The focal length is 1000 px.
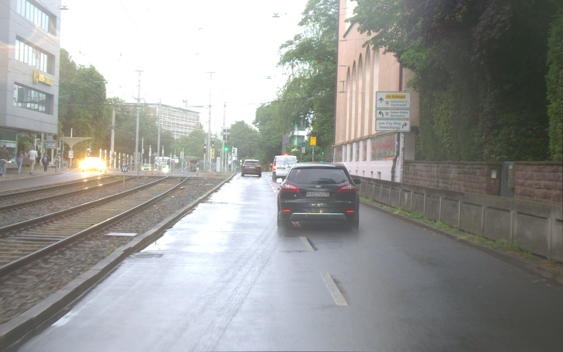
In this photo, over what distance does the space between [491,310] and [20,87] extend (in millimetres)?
57302

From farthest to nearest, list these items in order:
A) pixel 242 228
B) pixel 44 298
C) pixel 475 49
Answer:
1. pixel 475 49
2. pixel 242 228
3. pixel 44 298

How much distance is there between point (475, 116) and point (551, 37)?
4825 mm

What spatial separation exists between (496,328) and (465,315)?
2.70 feet

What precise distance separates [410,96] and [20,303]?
106 feet

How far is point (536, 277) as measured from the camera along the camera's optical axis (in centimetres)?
1334

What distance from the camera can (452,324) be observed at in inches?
372

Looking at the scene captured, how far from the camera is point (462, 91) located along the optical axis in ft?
107

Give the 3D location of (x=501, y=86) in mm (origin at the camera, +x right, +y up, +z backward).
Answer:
(6330, 2439, -28638)

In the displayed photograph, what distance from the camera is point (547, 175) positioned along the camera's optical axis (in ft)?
71.2

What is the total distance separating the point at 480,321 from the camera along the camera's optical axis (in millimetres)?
9657

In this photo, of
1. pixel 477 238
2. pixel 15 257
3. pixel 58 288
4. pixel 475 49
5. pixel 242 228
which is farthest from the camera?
pixel 475 49

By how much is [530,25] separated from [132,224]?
12.4m

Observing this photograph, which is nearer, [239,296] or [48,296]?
[48,296]

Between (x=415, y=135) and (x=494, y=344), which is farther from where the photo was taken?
(x=415, y=135)

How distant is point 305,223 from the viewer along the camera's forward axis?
2322 centimetres

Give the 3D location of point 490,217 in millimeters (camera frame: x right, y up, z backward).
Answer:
(3871, -821, -18437)

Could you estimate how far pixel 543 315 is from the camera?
33.3 ft

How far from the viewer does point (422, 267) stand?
14.3 metres

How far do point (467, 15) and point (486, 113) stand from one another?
464cm

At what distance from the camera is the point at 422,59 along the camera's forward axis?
36396 millimetres

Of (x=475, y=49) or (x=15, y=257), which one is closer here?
(x=15, y=257)

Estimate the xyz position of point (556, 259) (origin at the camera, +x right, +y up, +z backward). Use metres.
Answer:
(3.88, -1.20, -14.06)
